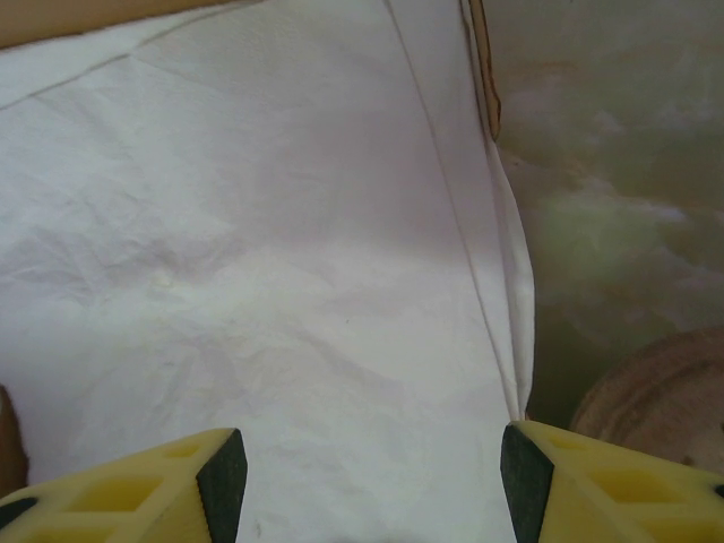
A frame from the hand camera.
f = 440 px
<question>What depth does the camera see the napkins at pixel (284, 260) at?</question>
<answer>143 mm</answer>
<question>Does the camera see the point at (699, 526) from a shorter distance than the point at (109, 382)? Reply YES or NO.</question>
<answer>YES</answer>
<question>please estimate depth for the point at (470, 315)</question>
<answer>130 mm</answer>
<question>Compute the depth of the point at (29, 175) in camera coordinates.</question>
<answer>166 mm</answer>
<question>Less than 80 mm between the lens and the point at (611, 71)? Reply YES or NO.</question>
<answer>NO</answer>
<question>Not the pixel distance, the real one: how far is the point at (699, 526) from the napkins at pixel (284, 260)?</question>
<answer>117 mm</answer>
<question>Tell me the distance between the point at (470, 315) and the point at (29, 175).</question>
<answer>170 mm</answer>
